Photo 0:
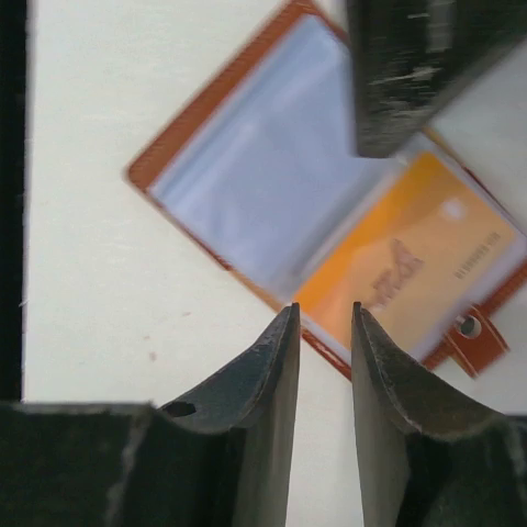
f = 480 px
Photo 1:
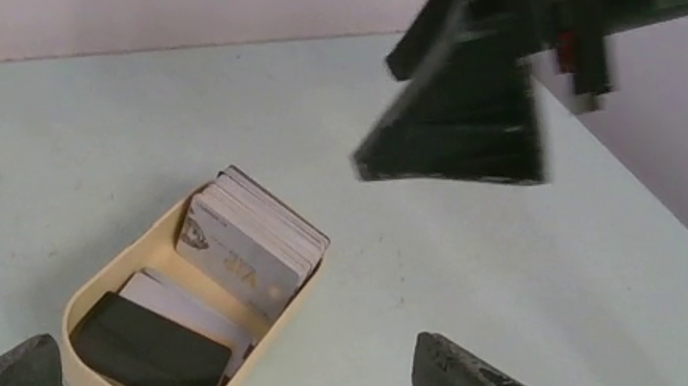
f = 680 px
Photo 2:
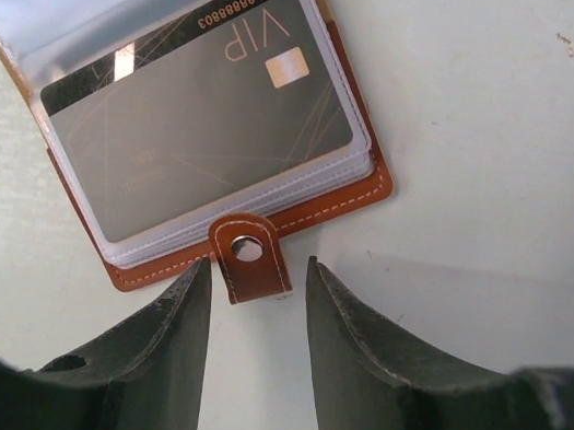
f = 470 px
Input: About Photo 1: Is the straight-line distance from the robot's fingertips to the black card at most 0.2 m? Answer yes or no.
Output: No
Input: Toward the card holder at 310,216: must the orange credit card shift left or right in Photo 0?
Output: Left
